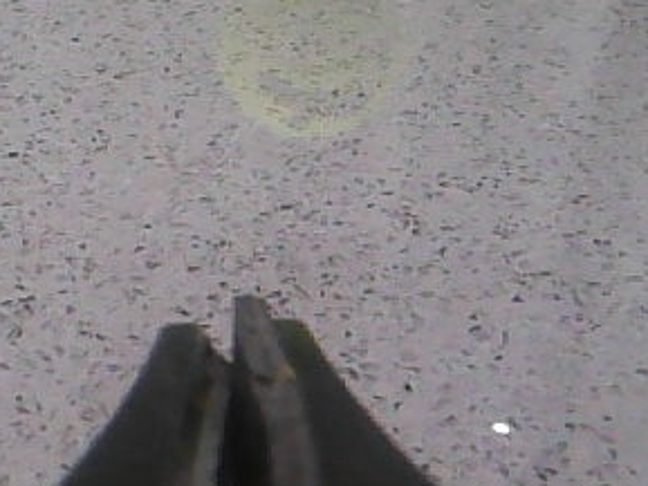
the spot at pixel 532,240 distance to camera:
251 millimeters
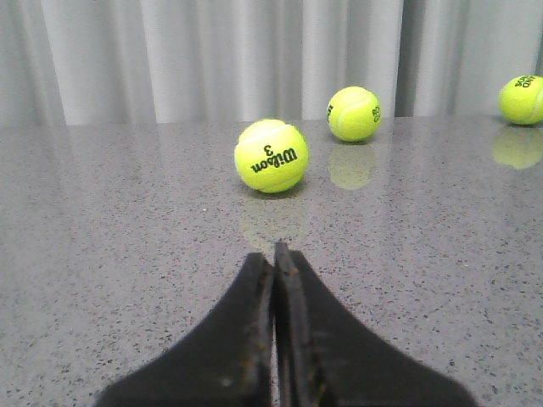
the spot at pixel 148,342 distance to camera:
225 millimeters
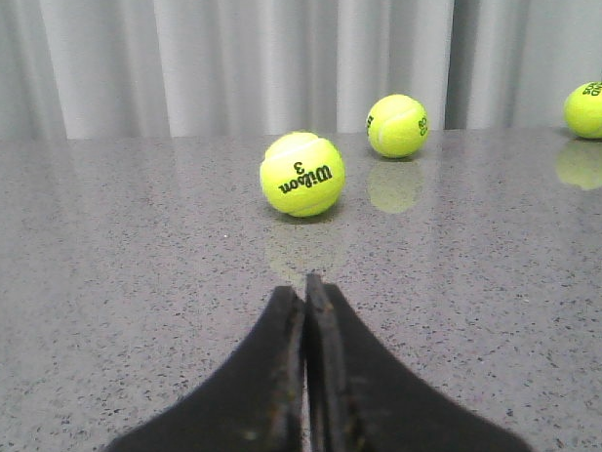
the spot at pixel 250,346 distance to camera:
89 millimeters
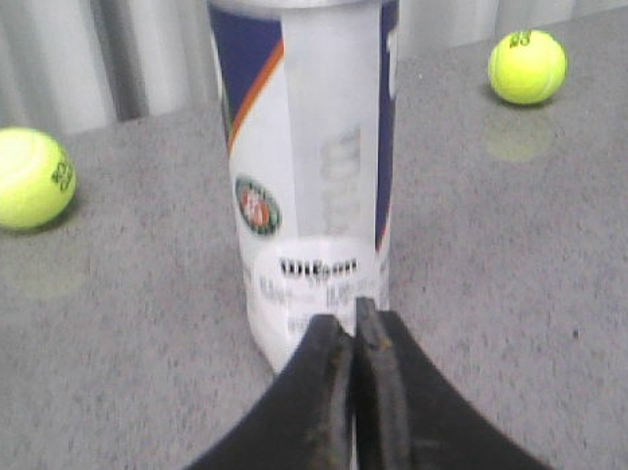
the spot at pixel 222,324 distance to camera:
388 millimeters
